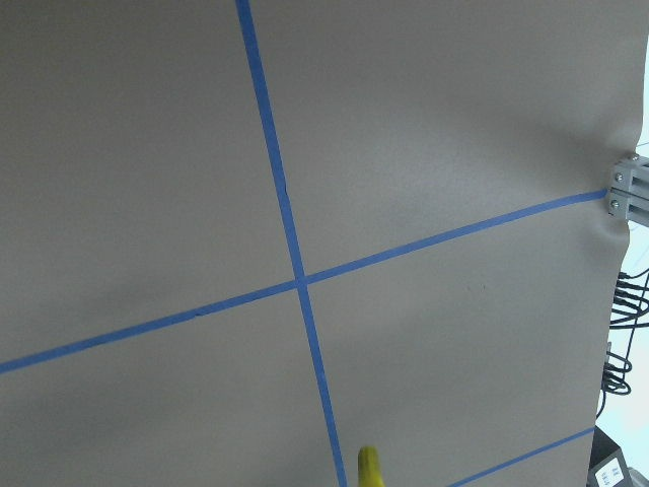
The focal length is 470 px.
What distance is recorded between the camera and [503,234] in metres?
0.515

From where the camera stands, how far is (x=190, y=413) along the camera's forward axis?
0.482 m

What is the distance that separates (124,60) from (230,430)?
37.5 cm

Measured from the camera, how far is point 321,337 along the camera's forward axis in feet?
1.625

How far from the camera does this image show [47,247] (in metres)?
0.378

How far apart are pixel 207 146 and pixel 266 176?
55 mm

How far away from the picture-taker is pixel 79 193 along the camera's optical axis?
0.370 metres

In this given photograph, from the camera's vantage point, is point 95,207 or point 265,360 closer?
point 95,207

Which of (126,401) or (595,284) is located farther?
(595,284)

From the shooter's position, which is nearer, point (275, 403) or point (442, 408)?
point (275, 403)

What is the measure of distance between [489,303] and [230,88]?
1.223ft

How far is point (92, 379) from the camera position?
17.11 inches

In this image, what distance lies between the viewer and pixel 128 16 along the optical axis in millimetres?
335

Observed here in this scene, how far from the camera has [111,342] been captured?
1.398 ft

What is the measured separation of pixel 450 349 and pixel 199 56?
41.5 cm

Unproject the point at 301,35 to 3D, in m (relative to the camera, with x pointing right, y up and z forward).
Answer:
(-0.018, 0.168, 0.375)

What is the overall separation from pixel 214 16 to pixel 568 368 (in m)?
0.608

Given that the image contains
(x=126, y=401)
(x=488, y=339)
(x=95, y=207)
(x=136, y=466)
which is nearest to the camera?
(x=95, y=207)

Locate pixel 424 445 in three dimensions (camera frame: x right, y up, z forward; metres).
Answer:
(0.130, -0.261, 0.612)

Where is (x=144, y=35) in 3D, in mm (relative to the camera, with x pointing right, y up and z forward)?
(-131, 154, 343)

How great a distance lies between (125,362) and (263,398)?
0.481 feet

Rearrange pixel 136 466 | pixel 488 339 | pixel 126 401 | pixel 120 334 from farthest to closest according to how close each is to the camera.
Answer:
pixel 488 339 > pixel 136 466 > pixel 126 401 > pixel 120 334

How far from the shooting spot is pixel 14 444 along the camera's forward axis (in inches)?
17.16
